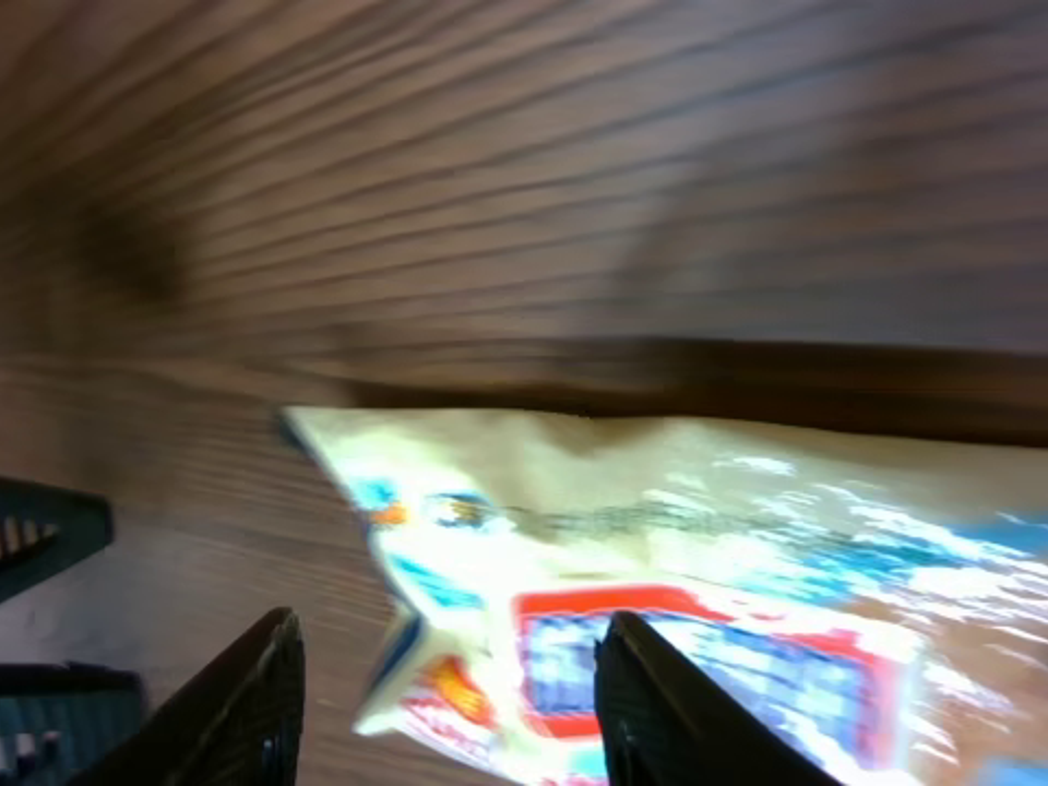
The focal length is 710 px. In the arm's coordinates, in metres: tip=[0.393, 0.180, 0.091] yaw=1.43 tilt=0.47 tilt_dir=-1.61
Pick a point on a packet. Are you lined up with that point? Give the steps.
Packet: pixel (898, 581)
Going straight down, the gripper lands at: (631, 365)
Gap right in the picture: about 0.064 m
Gap up in the picture: about -0.028 m
Picture right, in the arm's axes = (cos(yaw), sin(yaw)) = (cos(1.43), sin(1.43)) = (0.140, 0.990)
Picture up, in the arm's axes = (-sin(yaw), cos(yaw)) = (-0.990, 0.140)
Move = gap right * picture right + gap up * picture up = 0.064 * (0.140, 0.990) + (-0.028) * (-0.990, 0.140) = (0.037, 0.059) m
Goal = tip + move = (0.393, 0.180) + (0.037, 0.059) = (0.430, 0.239) m
Distance to move = sqrt(0.037^2 + 0.059^2) = 0.070 m
Lined up (within 0.02 m)? 0.070 >= 0.02, so no
